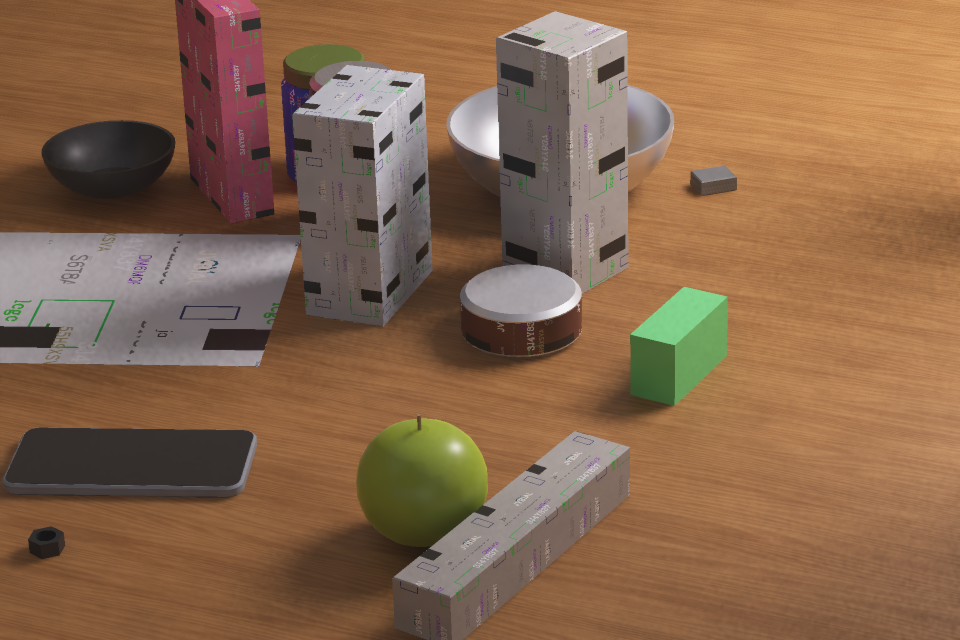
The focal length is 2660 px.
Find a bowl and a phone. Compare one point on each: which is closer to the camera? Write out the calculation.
Bowl: at (109, 157), depth ≈ 214.3 cm
Phone: at (131, 462), depth ≈ 171.1 cm
Comparison: 171.1 < 214.3
Answer: phone
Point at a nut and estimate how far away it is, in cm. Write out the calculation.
Position in the image: (46, 542)
Edges: (29, 546), (64, 539)
Size in the image = √((64 - 29)² + (546 - 539)²) = 36 px
Real size ≈ 2.2 cm
Depth = focal length × real size / size in the image = 2660 × 2.2 / 36 = 162.6 cm
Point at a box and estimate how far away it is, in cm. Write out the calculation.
Position in the image: (564, 147)
Edges: (560, 13), (565, 273)
Size in the image = √((565 - 560)² + (273 - 13)²) = 260 px
Real size ≈ 18.5 cm
Depth = focal length × real size / size in the image = 2660 × 18.5 / 260 = 189.3 cm
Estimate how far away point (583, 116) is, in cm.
186.1
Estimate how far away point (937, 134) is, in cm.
215.8
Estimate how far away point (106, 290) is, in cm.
195.1
